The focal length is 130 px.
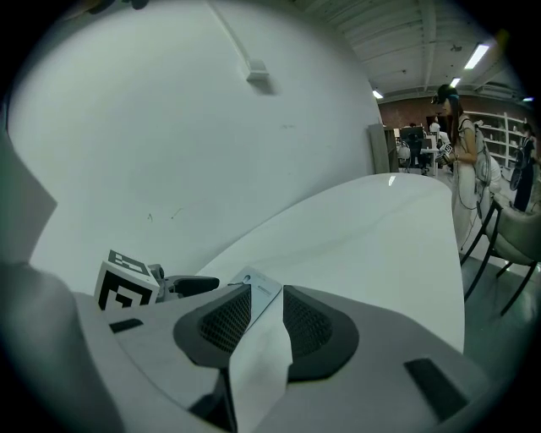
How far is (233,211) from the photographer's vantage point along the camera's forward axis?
42.3 cm

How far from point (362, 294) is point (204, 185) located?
448 millimetres

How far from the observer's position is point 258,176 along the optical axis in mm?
440

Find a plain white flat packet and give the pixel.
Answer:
(251, 369)

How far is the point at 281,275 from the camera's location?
24.6 cm

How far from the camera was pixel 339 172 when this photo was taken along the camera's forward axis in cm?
68.2

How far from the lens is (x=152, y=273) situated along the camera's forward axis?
0.140m

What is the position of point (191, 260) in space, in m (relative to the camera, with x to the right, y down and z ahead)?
(-0.254, 0.129, 0.380)

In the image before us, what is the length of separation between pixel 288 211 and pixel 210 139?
375 millimetres

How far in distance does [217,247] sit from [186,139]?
354 millimetres

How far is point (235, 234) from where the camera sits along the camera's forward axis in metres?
0.444

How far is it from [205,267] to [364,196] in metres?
0.580

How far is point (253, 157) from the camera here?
1.361ft

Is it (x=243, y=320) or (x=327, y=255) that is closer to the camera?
(x=243, y=320)

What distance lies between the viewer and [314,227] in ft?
1.124

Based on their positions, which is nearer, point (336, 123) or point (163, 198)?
point (163, 198)

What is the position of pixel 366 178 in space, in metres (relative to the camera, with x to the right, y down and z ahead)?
(0.485, -0.213, 0.525)

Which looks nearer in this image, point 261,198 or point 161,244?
point 161,244
